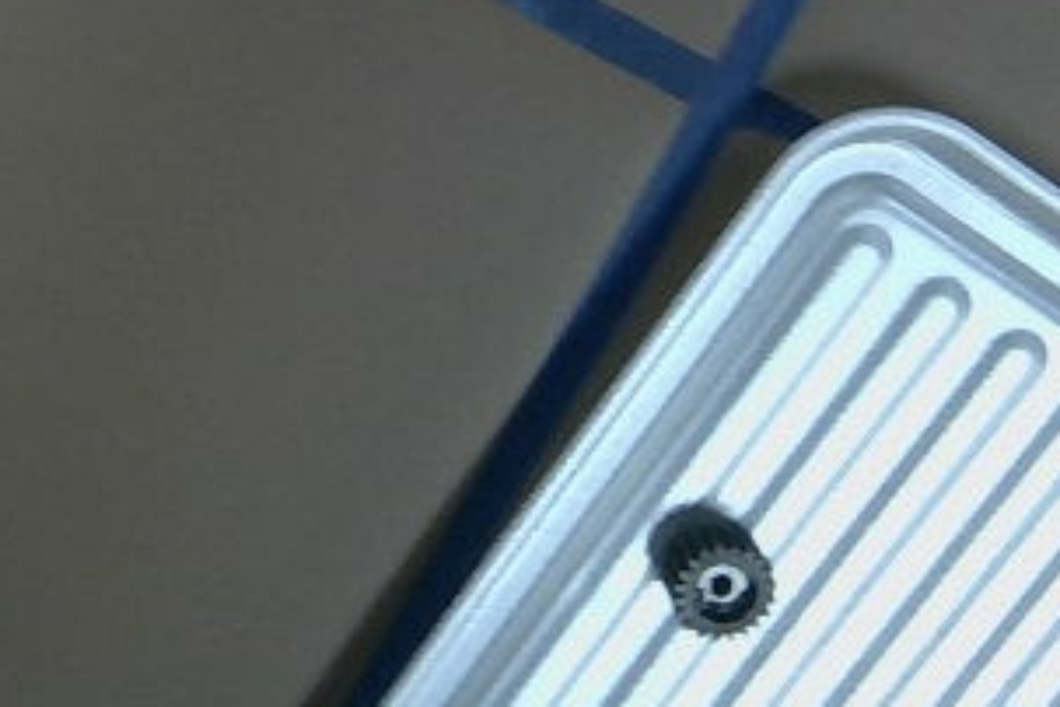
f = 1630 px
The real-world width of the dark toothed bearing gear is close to 0.020 meters.
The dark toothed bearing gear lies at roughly 0.344 meters from the camera.
